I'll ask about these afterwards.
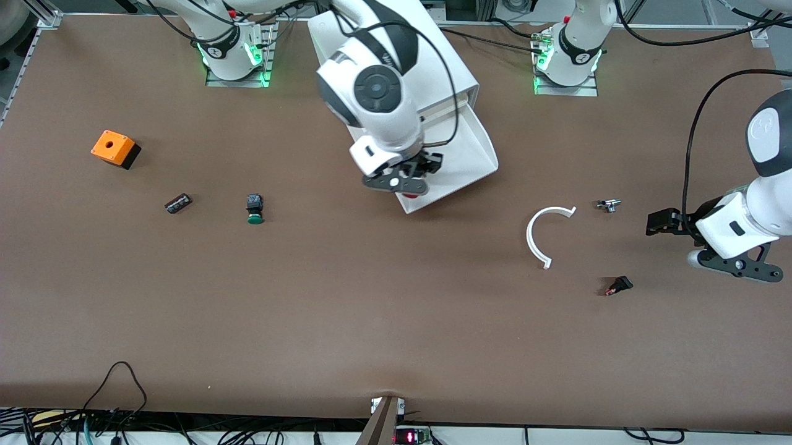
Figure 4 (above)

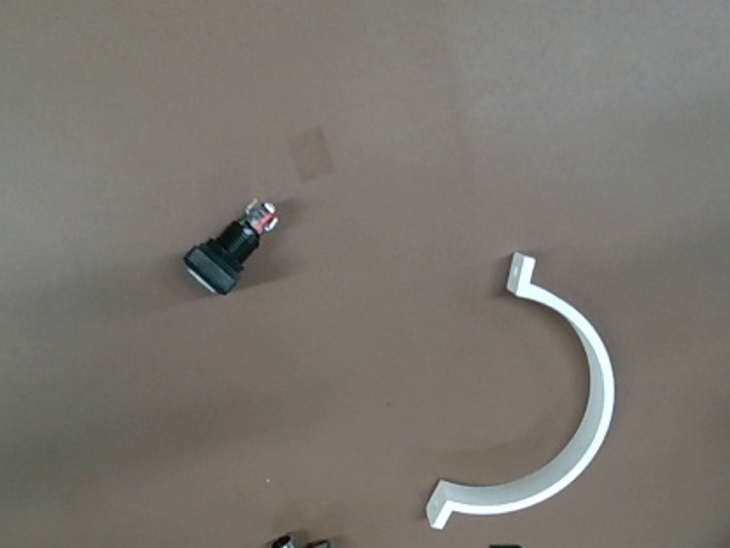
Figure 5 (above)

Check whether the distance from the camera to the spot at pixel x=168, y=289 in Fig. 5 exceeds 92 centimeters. no
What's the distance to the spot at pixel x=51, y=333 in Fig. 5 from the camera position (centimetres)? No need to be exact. 44 centimeters
